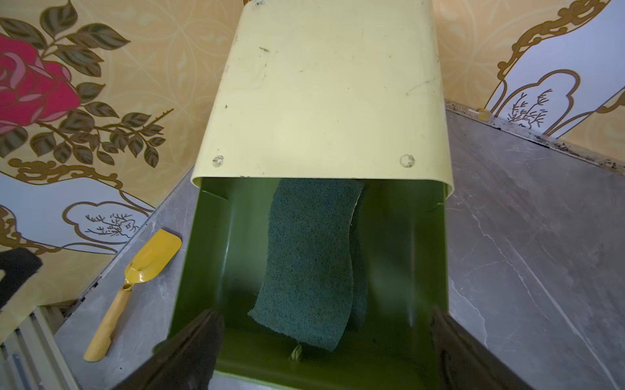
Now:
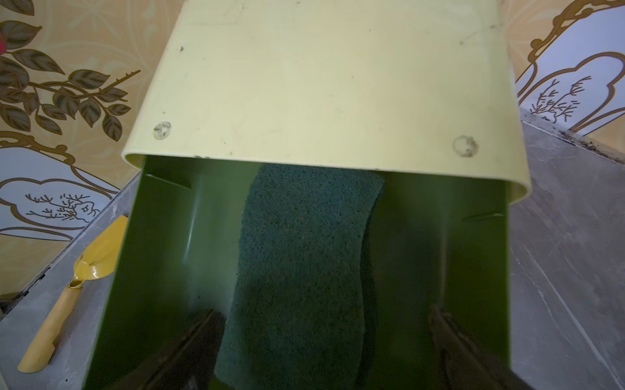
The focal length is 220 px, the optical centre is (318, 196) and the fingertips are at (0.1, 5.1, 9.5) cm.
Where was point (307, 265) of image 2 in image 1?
[314, 243]
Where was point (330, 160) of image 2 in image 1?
[324, 173]
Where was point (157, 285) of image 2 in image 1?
[207, 274]
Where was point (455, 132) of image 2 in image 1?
[401, 152]
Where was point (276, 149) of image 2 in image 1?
[291, 169]
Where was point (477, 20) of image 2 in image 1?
[418, 77]
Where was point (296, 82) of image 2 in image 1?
[301, 125]
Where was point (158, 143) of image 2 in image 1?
[216, 169]
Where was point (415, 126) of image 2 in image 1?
[377, 150]
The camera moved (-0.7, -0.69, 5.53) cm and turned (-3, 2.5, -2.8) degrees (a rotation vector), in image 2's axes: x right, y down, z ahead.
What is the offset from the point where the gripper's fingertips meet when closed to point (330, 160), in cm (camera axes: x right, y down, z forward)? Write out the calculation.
Same point in image 1: (324, 173)
Lens distortion: small
Corrected for the turn = (324, 173) rotated by (3, -2.5, 2.8) degrees = (316, 161)
Shift in x = 316 - 330 = -14 px
Pixels from centre = 316 - 318 = -2 px
Depth = (focal length * move right - pixels from centre * move ahead) / shift = (220 * (-0.7) - (-2) * 5.53) / (-14) = (-154 - (-11.06)) / (-14) = -142.94 / (-14) = 10.2 cm
Right of the camera = (x - centre x) * depth / focal length = (330 - 318) * 10.2 / 220 = 0.6 cm
Down from the camera = (y - centre y) * depth / focal length = (160 - 196) * 10.2 / 220 = -1.7 cm
Offset = (right, down, depth) - fingertips = (0.6, -1.7, 10.2) - (0.1, 5.1, 9.5) = (0.5, -6.8, 0.7) cm
Would the fingertips close on that exact spot? no
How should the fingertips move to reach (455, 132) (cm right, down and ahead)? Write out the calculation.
Same point in image 1: (401, 152)
Lens distortion: small
Corrected for the turn = (401, 152) rotated by (3, -2.5, 2.8) degrees = (393, 145)
Shift in x = 393 - 455 = -62 px
Pixels from centre = 393 - 318 = 75 px
Depth = (focal length * move right - pixels from centre * move ahead) / shift = (220 * (-0.7) - 75 * 5.53) / (-62) = (-154 - 414.75) / (-62) = -568.75 / (-62) = 9.2 cm
Right of the camera ≈ 5.7 cm
Down from the camera ≈ -2.5 cm
Offset = (right, down, depth) - fingertips = (5.7, -2.5, 9.2) - (0.1, 5.1, 9.5) = (5.6, -7.6, -0.3) cm
Would the fingertips close on that exact spot? no
